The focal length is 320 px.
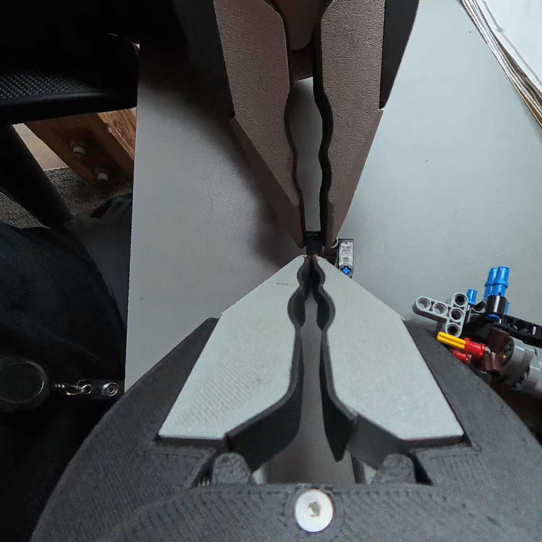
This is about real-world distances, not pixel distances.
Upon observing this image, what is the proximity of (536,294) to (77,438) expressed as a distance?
0.284 m

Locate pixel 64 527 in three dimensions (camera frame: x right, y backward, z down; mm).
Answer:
(-32, -53, 41)

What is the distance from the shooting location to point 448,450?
5.6 cm

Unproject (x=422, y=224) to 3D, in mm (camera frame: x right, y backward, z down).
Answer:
(90, -179, -27)

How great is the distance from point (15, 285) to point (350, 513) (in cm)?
24.9

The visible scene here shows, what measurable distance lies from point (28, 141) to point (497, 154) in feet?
4.772

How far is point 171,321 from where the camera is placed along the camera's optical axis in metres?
0.177

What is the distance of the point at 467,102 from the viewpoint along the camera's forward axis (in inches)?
8.22

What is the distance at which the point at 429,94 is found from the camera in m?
0.216

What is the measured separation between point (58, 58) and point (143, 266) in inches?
8.22

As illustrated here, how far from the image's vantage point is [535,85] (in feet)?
0.650

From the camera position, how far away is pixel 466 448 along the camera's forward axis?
0.185 feet

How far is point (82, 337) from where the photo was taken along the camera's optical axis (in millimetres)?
242

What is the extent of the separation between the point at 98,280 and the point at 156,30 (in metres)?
0.203

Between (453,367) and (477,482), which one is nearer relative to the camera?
(477,482)

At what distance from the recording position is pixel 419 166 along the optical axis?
19.4 centimetres

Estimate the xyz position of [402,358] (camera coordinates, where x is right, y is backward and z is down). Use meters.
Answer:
(0.034, -0.077, 0.023)

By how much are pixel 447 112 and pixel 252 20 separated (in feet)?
0.490

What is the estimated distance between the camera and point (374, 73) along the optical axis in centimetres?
12.9
